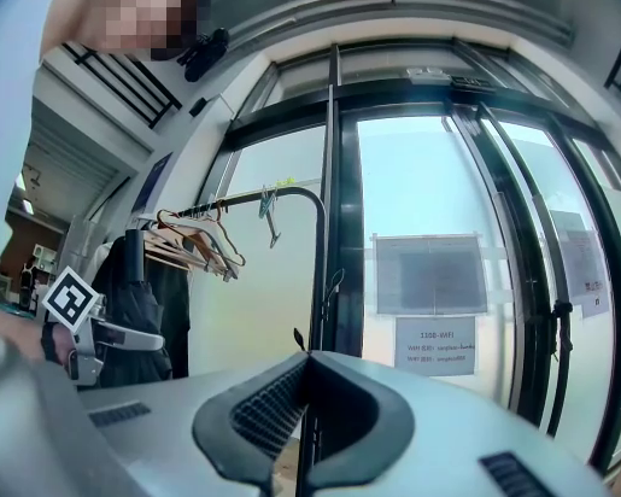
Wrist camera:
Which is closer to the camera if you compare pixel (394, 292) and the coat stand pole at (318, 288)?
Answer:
I'd say the coat stand pole at (318, 288).
